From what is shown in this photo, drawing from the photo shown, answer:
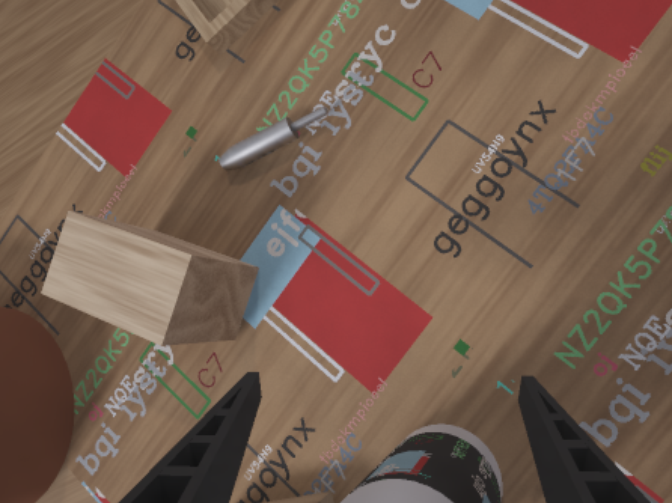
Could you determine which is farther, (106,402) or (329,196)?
(106,402)

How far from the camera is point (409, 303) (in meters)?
0.210

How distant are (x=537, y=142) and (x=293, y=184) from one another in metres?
0.110

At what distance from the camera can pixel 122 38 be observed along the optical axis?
0.286m

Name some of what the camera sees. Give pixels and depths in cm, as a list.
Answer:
- plug (267, 140): 23.4 cm

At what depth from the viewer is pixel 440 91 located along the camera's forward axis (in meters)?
0.217

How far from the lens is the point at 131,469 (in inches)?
9.87

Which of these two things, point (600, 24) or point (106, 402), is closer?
point (600, 24)

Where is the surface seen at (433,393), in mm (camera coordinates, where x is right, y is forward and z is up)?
(41, 201, -59)

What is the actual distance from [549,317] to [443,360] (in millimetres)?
46

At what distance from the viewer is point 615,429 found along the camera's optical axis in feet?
0.572

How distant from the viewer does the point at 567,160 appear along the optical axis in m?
0.193

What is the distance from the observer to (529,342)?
19.0 cm

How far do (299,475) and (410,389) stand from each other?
0.064 meters

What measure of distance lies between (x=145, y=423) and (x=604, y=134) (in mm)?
245

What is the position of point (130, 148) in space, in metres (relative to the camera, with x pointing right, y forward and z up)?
(-0.104, 0.275, 0.053)

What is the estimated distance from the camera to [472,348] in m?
0.198
